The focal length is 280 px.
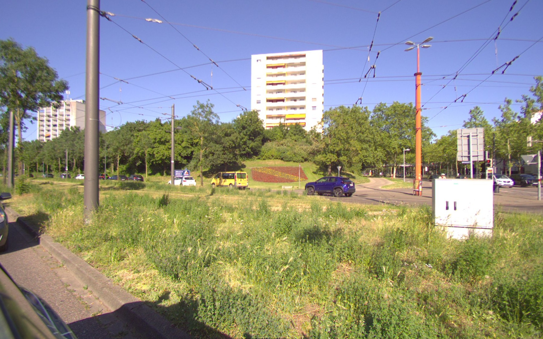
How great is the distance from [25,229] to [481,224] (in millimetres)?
11028

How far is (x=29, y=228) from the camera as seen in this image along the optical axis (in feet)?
23.4

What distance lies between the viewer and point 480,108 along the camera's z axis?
53.9m

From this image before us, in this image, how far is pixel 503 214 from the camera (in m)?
6.33

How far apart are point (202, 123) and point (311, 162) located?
3264cm

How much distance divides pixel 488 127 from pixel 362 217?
5775 centimetres

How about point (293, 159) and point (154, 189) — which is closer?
point (154, 189)

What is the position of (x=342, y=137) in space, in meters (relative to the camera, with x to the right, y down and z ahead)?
(11.78, -4.66, 43.94)

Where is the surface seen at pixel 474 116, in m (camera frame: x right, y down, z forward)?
(38.93, -9.51, 52.95)

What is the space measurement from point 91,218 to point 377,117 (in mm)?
78356

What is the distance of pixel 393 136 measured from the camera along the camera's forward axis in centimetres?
7060

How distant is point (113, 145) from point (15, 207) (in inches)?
1117

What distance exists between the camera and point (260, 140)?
54167 mm

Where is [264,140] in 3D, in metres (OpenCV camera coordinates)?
(-0.64, -5.86, 60.81)

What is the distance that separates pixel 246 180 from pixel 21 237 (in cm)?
2315

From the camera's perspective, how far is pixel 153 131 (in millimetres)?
54047

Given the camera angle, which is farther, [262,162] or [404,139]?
[404,139]

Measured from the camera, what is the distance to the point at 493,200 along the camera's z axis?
6.24m

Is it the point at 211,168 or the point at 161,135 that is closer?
the point at 211,168

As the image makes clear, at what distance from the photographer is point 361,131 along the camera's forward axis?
72133 millimetres

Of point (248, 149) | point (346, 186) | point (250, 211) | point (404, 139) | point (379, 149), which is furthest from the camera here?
point (379, 149)

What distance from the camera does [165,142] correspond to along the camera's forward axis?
177ft

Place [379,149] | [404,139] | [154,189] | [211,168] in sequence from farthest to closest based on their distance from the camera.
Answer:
1. [379,149]
2. [404,139]
3. [211,168]
4. [154,189]
